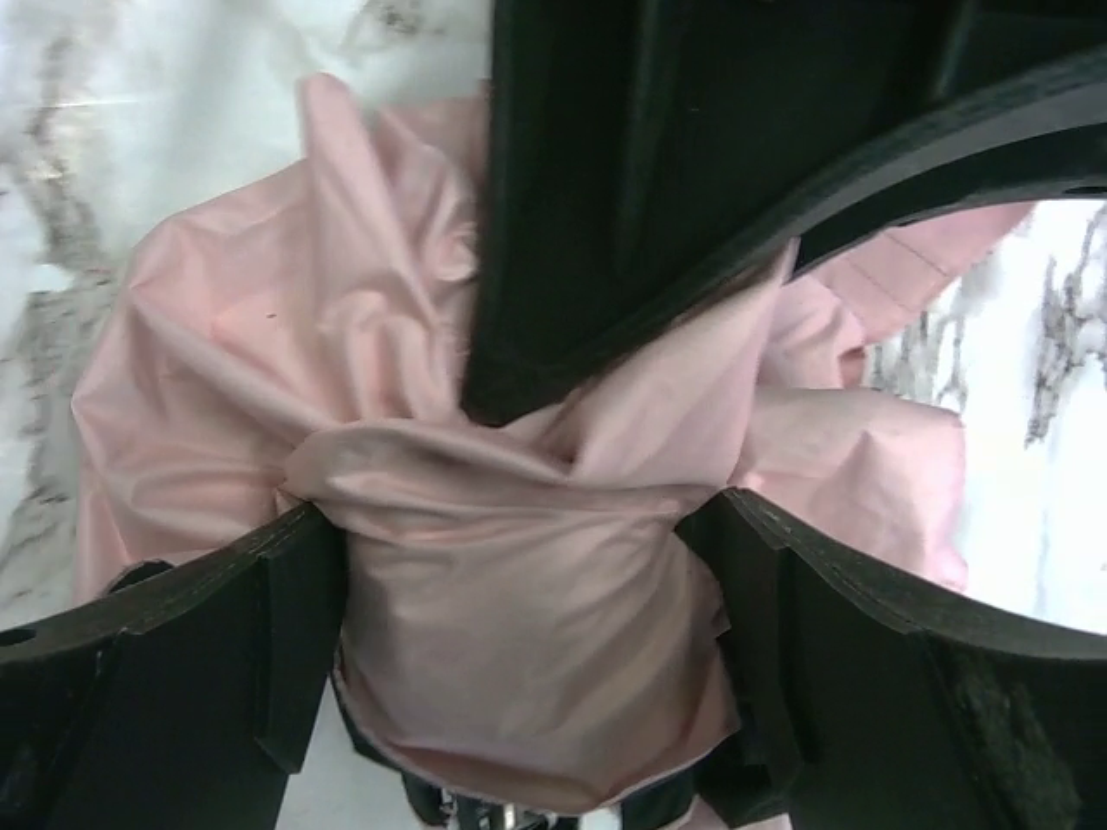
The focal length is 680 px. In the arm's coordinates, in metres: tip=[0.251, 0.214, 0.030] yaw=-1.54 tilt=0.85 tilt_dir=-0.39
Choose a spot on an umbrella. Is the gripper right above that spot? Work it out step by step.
Umbrella: pixel (225, 381)
Where the gripper would land: (530, 508)
Gap right in the image ≈ -0.058 m
Gap up in the image ≈ 0.031 m
Image right, in the arm's axes = (cos(yaw), sin(yaw)) = (cos(-1.54), sin(-1.54)) = (0.031, -1.000)
Image up, in the arm's axes = (-sin(yaw), cos(yaw)) = (1.000, 0.031)
Move = gap right × image right + gap up × image up = -0.058 × (0.031, -1.000) + 0.031 × (1.000, 0.031) = (0.029, 0.059) m
New position = tip + move = (0.251, 0.214) + (0.029, 0.059) = (0.280, 0.273) m
Distance to move = √(0.029² + 0.059²) = 0.066 m
Lined up (within 0.02 m)? 0.066 ≥ 0.02, so no
